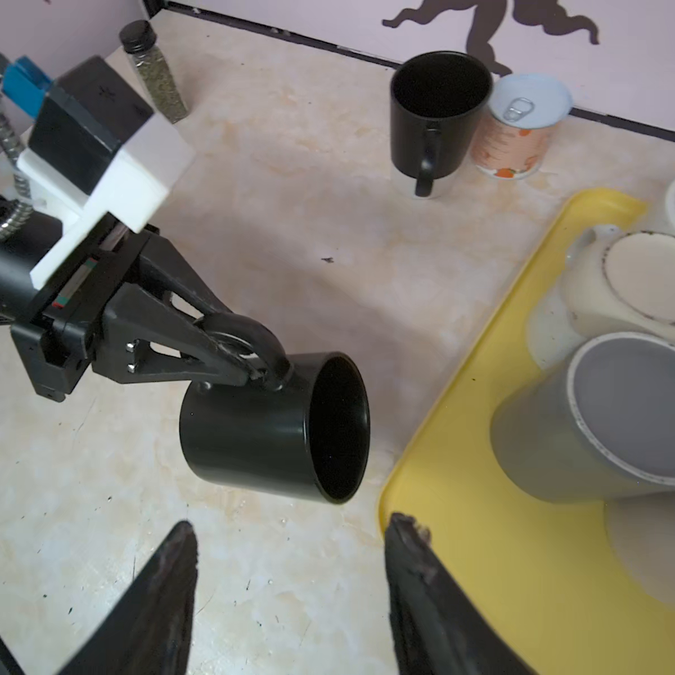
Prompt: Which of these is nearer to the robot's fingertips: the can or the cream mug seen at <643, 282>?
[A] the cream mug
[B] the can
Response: [A]

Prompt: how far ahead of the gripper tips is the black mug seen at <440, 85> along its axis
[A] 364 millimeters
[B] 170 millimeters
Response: [A]

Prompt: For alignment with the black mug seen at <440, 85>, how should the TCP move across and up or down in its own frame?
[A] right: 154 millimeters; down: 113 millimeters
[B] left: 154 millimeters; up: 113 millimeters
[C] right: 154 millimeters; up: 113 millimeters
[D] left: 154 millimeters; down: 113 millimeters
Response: [C]

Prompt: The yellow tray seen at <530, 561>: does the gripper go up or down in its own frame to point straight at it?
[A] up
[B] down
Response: [B]

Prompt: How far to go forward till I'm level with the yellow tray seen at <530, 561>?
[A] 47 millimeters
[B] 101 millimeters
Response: [B]

